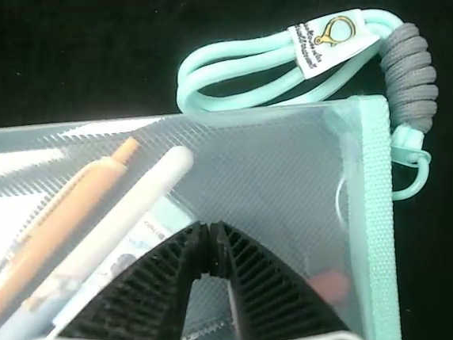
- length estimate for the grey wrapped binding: 1.6 in
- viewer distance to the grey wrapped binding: 5.3 in
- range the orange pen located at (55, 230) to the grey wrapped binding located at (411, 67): 5.8 in
